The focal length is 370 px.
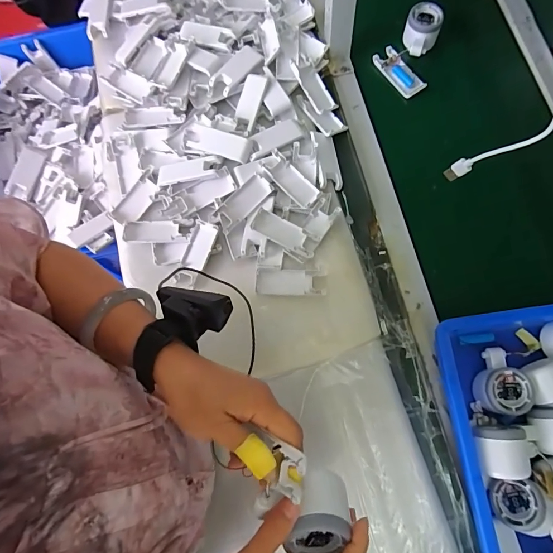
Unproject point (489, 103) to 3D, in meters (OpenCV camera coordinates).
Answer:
(0.365, -0.296, 0.626)

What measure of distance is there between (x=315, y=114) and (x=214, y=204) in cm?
22.6

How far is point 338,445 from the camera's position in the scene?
50.2 centimetres

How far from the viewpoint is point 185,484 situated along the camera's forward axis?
341 millimetres

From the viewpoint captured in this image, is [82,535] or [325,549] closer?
[82,535]

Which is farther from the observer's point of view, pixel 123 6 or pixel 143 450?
pixel 123 6

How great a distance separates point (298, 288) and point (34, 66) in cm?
77.0

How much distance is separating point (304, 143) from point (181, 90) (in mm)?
220

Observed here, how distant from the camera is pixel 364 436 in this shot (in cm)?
50.0

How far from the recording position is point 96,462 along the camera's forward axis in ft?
0.851

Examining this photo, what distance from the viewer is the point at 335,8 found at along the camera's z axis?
586 mm

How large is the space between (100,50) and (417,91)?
576mm

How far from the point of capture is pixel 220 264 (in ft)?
1.886

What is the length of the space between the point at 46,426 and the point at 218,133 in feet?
1.599

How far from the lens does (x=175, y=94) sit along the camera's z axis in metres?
0.627

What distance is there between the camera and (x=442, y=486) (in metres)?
0.473

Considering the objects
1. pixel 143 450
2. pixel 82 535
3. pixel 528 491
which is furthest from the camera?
pixel 528 491

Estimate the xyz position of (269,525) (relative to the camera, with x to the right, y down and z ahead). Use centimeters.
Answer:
(-0.5, 19.9, 29.7)

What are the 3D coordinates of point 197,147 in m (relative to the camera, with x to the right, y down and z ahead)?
(-0.124, -0.205, 0.603)

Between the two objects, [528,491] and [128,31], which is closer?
[528,491]

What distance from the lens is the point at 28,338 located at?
24.2 cm

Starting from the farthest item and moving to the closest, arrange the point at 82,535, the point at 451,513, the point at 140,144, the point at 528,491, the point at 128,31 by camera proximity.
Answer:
the point at 128,31
the point at 140,144
the point at 451,513
the point at 528,491
the point at 82,535

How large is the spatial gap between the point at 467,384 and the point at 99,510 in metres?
0.453
